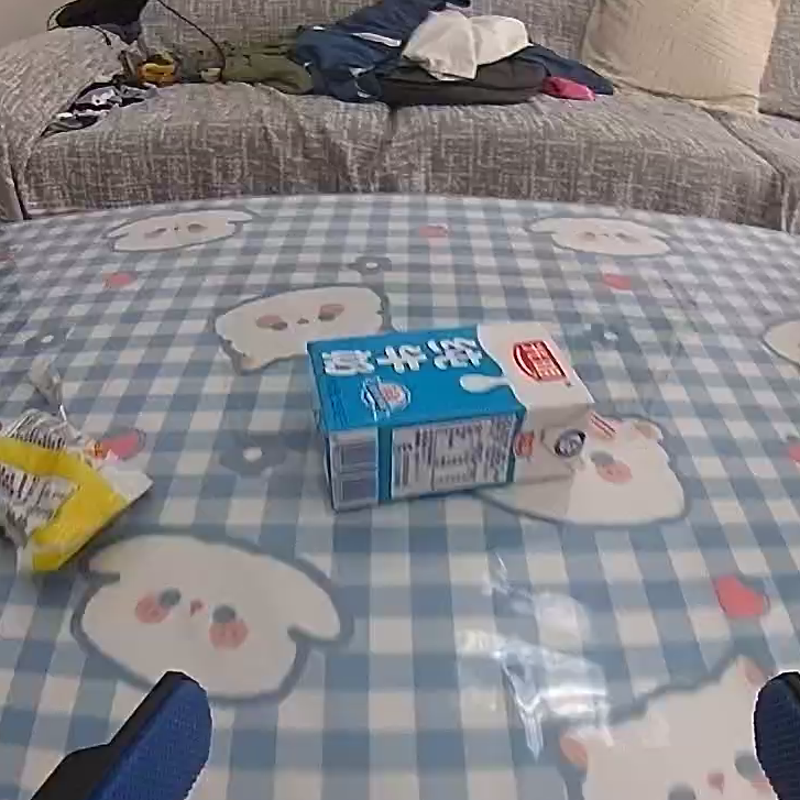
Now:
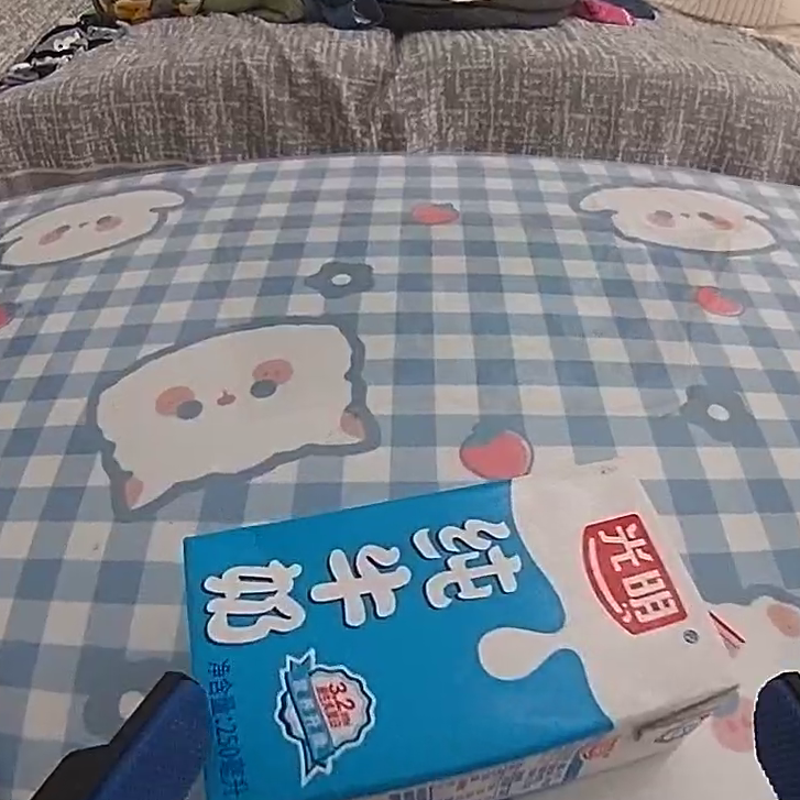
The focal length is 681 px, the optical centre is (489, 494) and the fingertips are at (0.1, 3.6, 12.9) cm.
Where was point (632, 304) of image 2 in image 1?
[560, 282]
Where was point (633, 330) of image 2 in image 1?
[559, 295]
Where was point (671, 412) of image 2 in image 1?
[579, 334]
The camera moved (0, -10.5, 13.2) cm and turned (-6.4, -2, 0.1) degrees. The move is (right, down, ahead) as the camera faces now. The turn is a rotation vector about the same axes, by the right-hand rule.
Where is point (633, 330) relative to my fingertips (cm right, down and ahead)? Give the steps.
In image 1: (559, 295)
Lens distortion: small
With the camera's turn undone = (559, 295) rotated by (6.4, 2, -0.1) degrees = (586, 208)
Disparity in y = 208 − 330 = -122 px
Pixels from centre = 208 − 494 = -286 px
Depth = (focal length × move down − pixels from centre × move ahead) / disparity = (681 × (-10.5) − (-286) × 13.2) / (-122) = (-7150.5 − (-3775.2)) / (-122) = -3375.3 / (-122) = 27.7 cm
Right of the camera ≈ 6.1 cm
Down from the camera ≈ -6.9 cm
From the fingertips = (right, down, depth) − fingertips = (6.1, -6.9, 27.7) − (0.1, 3.6, 12.9) = (6.0, -10.5, 14.8) cm
If I closed now, would that point be between the fingertips? no
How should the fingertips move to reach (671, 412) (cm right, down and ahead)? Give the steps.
In image 1: (579, 334)
Lens distortion: small
With the camera's turn undone = (579, 334) rotated by (6.4, 2, -0.1) degrees = (606, 250)
Disparity in y = 250 − 412 = -162 px
Pixels from centre = 250 − 494 = -244 px
Depth = (focal length × move down − pixels from centre × move ahead) / disparity = (681 × (-10.5) − (-244) × 13.2) / (-162) = (-7150.5 − (-3220.8)) / (-162) = -3929.7 / (-162) = 24.3 cm
Right of the camera ≈ 6.7 cm
Down from the camera ≈ -3.0 cm
From the fingertips = (right, down, depth) − fingertips = (6.7, -3.0, 24.3) − (0.1, 3.6, 12.9) = (6.6, -6.6, 11.4) cm
If I closed now, would that point be between the fingertips? no
